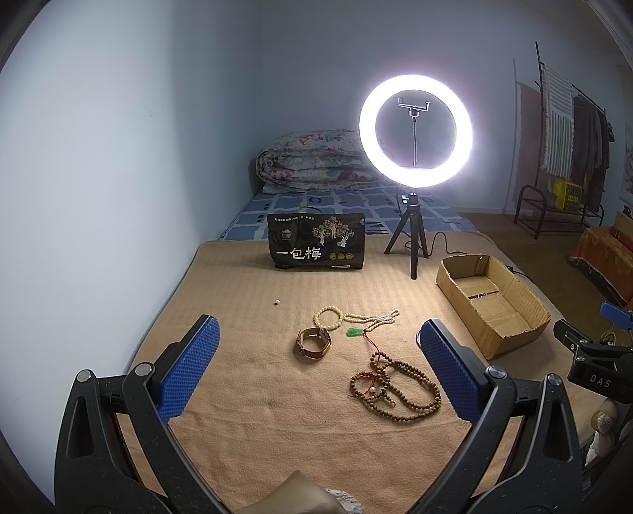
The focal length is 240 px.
Input: Can u tell how long the black snack bag is
Answer in cm.
Output: 23.6 cm
Input: Quick one: is the black snack bag under 9 cm wide?
Output: no
Input: Which is farther from the spot the photo was taken from, the wristwatch or the tan blanket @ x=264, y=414?
Output: the wristwatch
Input: Tell me the distance from the viewpoint to the black snack bag. Answer in cm.
Output: 59.3 cm
